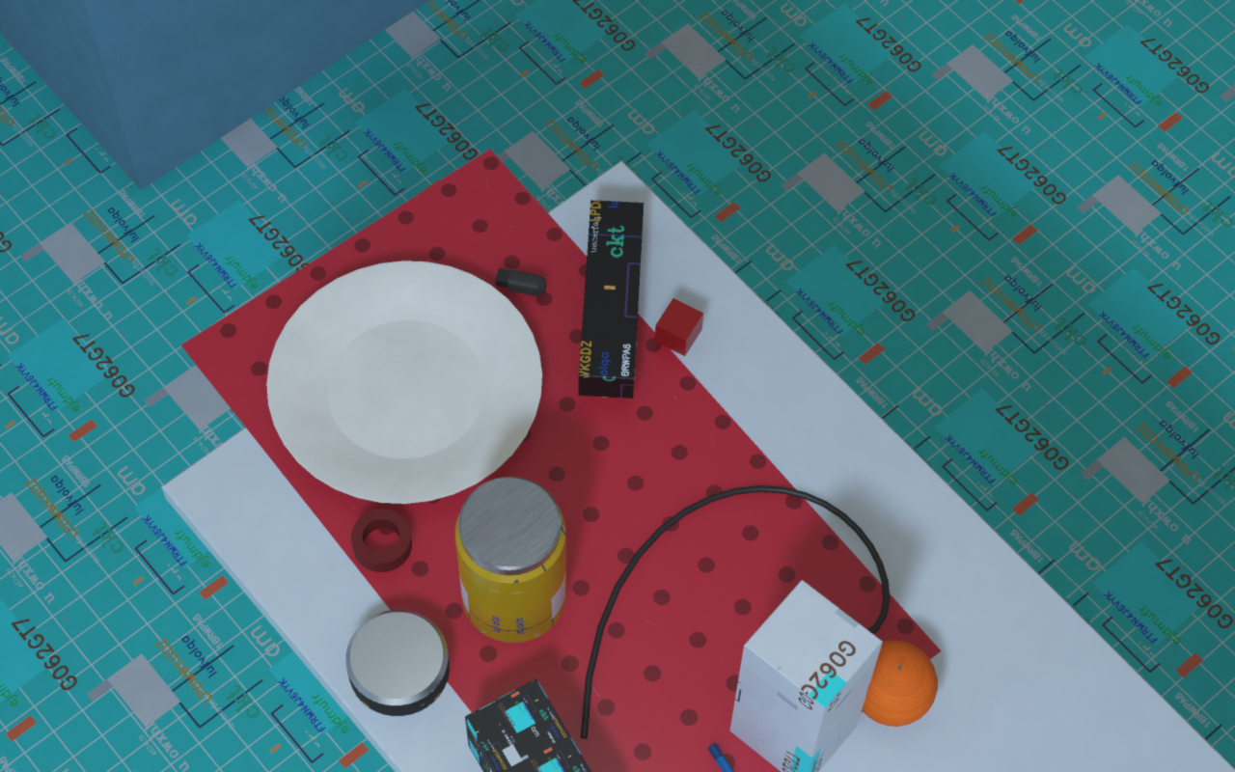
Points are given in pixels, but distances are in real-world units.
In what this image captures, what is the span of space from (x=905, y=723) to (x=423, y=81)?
1.635 metres

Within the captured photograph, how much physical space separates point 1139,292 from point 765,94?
588mm

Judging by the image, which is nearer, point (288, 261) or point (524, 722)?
point (524, 722)

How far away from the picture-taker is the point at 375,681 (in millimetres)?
1955

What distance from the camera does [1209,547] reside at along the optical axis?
301.6 cm

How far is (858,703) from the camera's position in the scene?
1.905 metres

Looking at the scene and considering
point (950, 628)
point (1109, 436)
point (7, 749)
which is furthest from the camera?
point (1109, 436)

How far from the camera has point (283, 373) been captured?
6.912 ft

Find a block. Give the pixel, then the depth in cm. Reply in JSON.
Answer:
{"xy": [678, 327], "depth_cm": 212.1}

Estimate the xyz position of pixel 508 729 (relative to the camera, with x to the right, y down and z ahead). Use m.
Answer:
(-0.087, 0.274, 1.899)

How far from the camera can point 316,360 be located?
6.970 ft

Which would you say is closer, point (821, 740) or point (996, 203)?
point (821, 740)

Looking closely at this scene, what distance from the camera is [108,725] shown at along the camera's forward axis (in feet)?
9.462

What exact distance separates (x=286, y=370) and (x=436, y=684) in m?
0.335

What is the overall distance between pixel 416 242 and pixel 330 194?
107.8 centimetres

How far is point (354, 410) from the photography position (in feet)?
6.912

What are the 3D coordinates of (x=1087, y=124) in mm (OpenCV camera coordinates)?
(657, -366, 3316)

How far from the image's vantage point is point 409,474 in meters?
2.072
